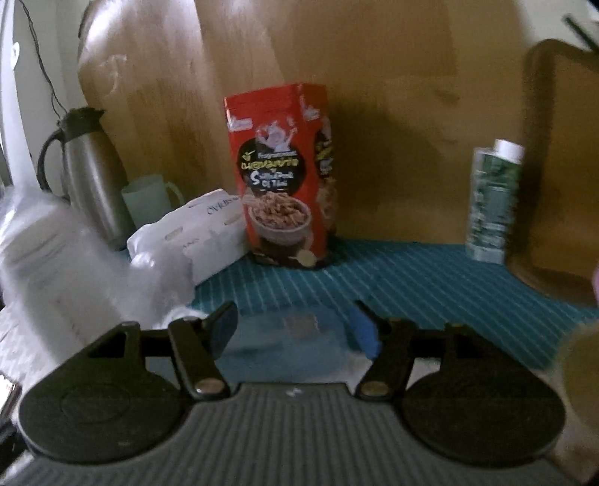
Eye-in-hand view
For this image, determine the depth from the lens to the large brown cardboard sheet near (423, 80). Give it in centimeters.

24.2 cm

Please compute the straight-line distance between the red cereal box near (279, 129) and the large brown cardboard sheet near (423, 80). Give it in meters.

0.176 m

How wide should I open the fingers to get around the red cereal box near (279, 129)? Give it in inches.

3.9 in

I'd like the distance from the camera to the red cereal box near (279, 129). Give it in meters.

0.235 m

